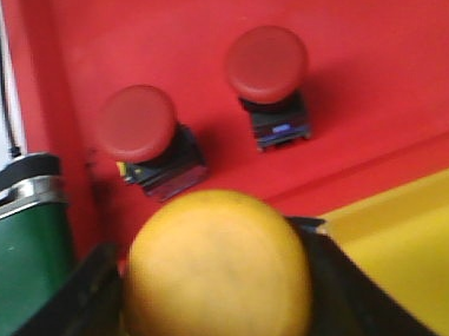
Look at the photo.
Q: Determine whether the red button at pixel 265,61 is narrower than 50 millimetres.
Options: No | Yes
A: Yes
